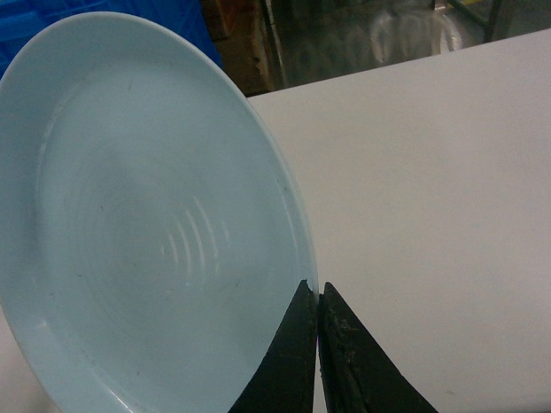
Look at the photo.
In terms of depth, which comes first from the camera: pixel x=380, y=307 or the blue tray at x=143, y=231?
The blue tray at x=143, y=231.
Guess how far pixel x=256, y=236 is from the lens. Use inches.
4.7 inches.
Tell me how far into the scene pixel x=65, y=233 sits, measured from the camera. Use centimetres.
17.4 centimetres.
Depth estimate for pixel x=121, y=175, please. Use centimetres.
14.6 centimetres.
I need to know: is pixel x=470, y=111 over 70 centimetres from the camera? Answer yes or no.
No.
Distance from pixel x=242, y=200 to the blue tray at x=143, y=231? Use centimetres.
5.1 centimetres.
